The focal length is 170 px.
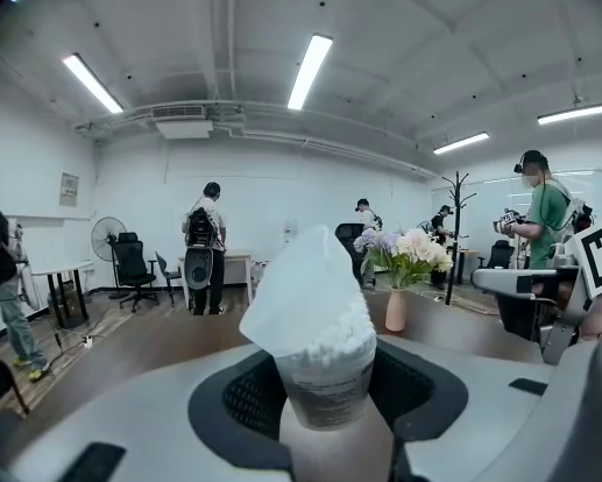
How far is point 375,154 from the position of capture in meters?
3.182

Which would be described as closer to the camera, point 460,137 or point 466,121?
point 466,121

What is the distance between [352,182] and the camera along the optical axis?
11.848 ft

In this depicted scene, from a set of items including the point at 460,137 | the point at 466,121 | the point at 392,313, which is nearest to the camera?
the point at 392,313

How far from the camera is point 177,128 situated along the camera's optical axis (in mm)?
2323

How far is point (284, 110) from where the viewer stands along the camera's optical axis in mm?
2751

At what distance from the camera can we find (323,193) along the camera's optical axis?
3.458 meters

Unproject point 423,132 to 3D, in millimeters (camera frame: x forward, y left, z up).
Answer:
(3196, -2768, 2630)

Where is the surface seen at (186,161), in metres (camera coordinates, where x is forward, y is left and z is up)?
(2.859, 2.096, 1.454)

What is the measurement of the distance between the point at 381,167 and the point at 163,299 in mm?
5105

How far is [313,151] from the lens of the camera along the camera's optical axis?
3.402 meters

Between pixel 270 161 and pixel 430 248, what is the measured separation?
3372 millimetres

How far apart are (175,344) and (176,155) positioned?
3614 mm

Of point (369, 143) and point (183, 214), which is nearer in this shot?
point (183, 214)

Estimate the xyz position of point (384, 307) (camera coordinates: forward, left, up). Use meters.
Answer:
(0.582, -0.310, -0.251)

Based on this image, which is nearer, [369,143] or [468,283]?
[468,283]

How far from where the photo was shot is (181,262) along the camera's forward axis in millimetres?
2132

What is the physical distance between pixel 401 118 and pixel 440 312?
4287 mm

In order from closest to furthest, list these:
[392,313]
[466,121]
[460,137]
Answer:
[392,313]
[466,121]
[460,137]

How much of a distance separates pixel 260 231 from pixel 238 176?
1081 millimetres

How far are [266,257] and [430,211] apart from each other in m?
4.609

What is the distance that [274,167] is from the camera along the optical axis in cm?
323.4

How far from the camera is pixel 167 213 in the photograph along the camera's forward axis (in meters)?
2.811
